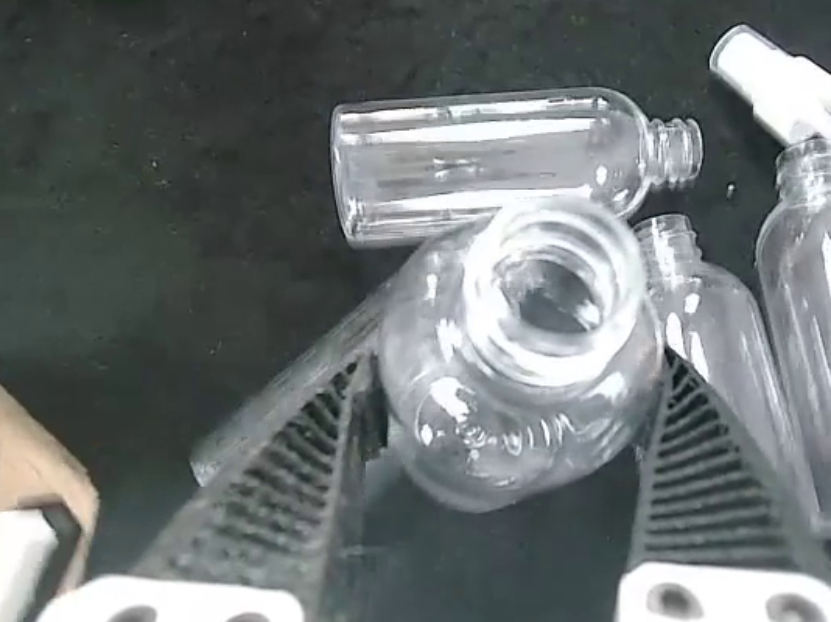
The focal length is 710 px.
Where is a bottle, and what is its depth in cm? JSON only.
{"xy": [422, 167], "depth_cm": 21.0}
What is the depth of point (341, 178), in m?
0.212
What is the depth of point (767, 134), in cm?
24.4
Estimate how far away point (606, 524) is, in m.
0.208
